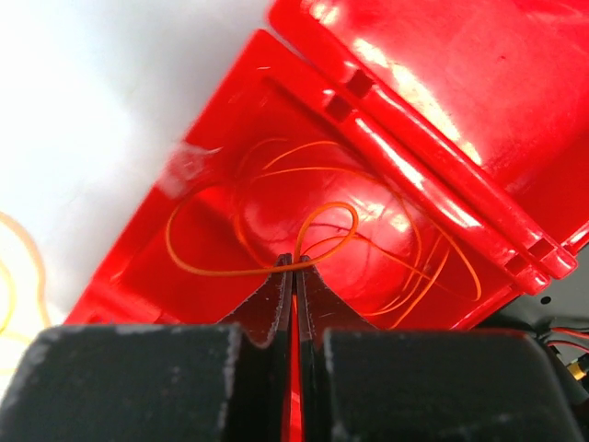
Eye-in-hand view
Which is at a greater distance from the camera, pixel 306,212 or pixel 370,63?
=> pixel 306,212
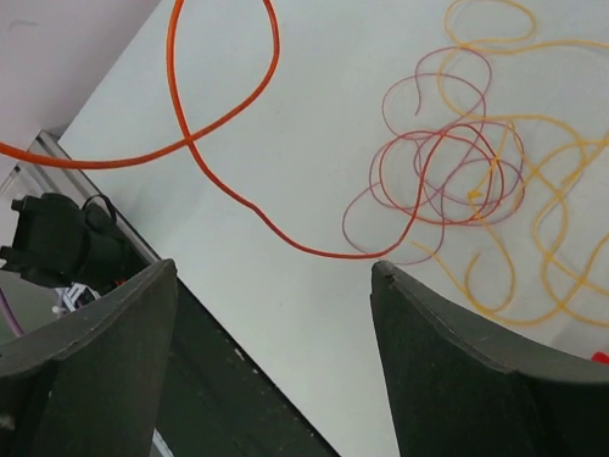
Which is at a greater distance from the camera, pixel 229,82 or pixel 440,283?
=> pixel 229,82
